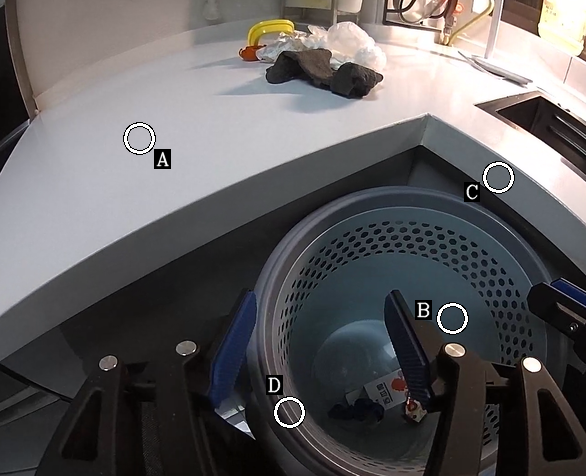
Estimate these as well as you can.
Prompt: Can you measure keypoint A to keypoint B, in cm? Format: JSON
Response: {"result_cm": 40.4}

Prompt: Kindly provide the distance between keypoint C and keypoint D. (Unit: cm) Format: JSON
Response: {"result_cm": 24.6}

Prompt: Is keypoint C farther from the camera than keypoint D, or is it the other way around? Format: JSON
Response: {"result": "keypoint C"}

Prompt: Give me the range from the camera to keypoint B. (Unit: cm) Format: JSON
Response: {"result_cm": 30.6}

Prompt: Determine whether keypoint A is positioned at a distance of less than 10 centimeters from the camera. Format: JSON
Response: {"result": false}

